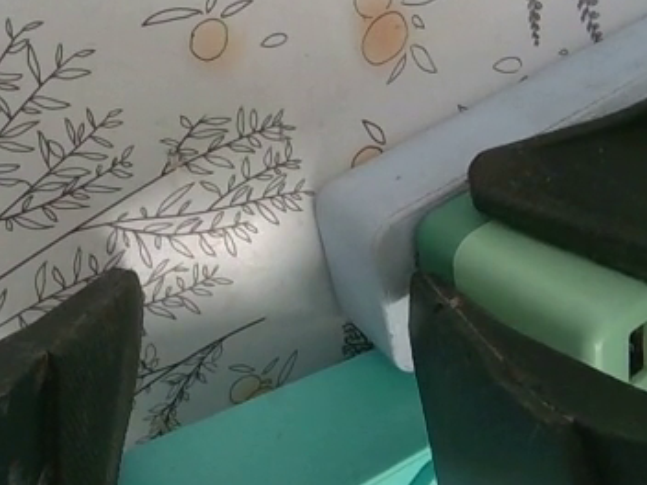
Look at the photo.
> Is the point at (34, 30) in front of the point at (410, 4), as seen from the camera? Return a boolean.
true
> I need the actual distance from the point at (410, 4) to the point at (631, 434), not the on-screen one. Report lengths in centimeters. Digits only.
11.8
> Which one is farther, camera-wise: the point at (631, 434) or the point at (436, 368)?
point at (436, 368)
> Assess if the point at (78, 146) is at a larger distance from the camera than the point at (146, 416). Return a boolean.
false
> Camera distance of the point at (357, 386)? Report lengths in centimeters. Digits only.
16.8
> Using depth, how far is the point at (34, 30) from the point at (78, 146)? Report lengths in centimeters. Digits only.
2.3
